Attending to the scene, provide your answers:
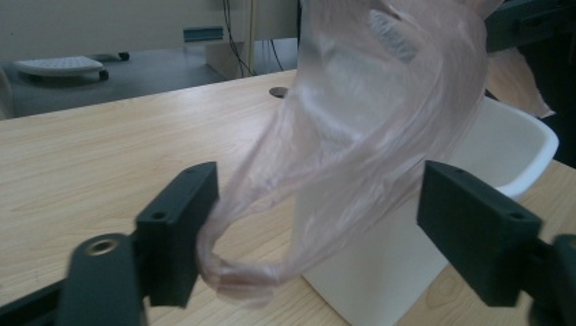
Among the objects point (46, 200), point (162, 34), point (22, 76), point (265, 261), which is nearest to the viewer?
point (265, 261)

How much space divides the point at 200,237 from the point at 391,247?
13.3 centimetres

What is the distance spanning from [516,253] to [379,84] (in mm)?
93

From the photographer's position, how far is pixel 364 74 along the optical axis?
0.14m

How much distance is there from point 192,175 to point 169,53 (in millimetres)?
2436

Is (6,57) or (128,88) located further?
(128,88)

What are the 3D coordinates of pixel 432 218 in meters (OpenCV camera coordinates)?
(0.046, 0.017, 0.093)

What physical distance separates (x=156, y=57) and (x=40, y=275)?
2206mm

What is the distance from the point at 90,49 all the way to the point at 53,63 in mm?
577

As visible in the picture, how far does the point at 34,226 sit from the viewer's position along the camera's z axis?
257mm

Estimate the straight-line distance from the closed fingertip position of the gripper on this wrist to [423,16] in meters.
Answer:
0.10

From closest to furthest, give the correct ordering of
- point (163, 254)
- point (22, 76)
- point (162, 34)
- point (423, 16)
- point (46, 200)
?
1. point (163, 254)
2. point (423, 16)
3. point (46, 200)
4. point (162, 34)
5. point (22, 76)

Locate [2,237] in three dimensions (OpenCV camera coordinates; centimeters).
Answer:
(-24.1, 6.2, 24.6)

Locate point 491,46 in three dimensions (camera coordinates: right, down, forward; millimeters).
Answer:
(114, -66, 165)

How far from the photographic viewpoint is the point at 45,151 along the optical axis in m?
0.34

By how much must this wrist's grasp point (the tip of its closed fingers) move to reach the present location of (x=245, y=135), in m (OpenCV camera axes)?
(-0.071, -0.047, 0.301)

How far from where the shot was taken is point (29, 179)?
0.980ft

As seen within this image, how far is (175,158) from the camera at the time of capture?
13.95 inches

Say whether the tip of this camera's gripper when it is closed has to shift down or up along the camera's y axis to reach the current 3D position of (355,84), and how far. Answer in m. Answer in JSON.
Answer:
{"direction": "up", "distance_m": 0.045}

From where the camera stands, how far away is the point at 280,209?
0.31 m

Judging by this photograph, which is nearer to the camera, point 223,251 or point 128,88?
point 223,251

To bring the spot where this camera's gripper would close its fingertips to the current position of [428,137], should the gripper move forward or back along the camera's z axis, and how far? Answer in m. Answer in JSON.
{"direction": "forward", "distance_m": 0.023}

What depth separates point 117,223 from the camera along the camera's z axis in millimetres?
271

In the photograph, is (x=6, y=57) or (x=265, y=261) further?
(x=6, y=57)

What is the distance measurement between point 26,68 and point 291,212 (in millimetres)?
1977

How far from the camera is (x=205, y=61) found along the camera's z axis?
216.0 cm

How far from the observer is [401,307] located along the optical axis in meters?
0.21
